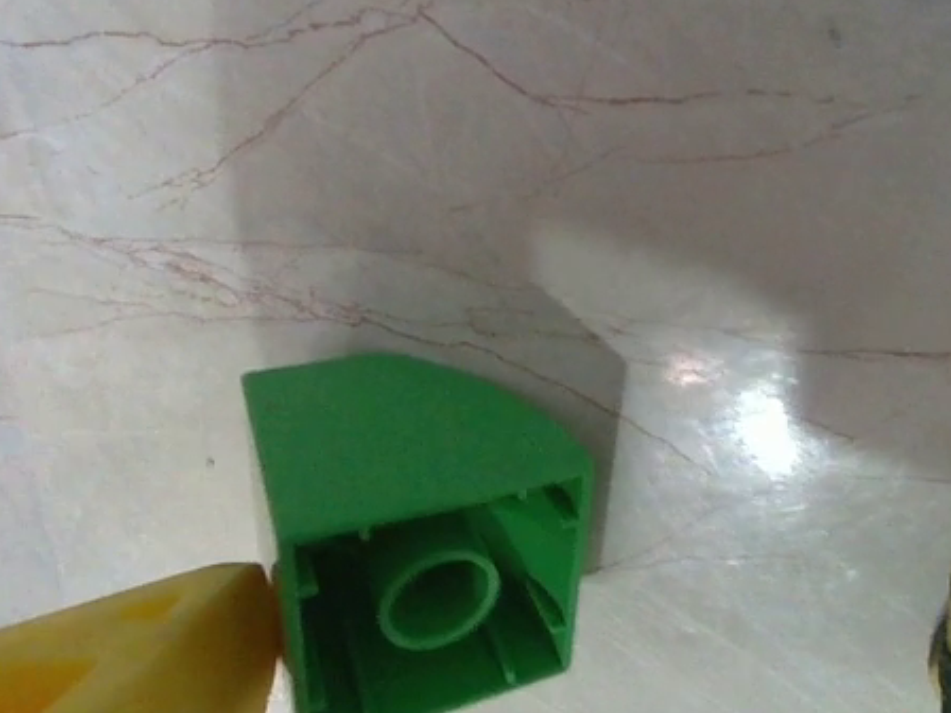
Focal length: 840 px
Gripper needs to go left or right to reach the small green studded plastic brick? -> left
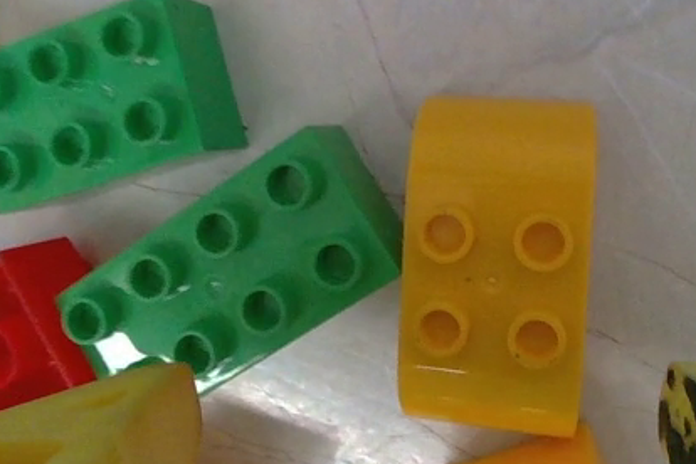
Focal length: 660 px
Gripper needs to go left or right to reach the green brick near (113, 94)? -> left
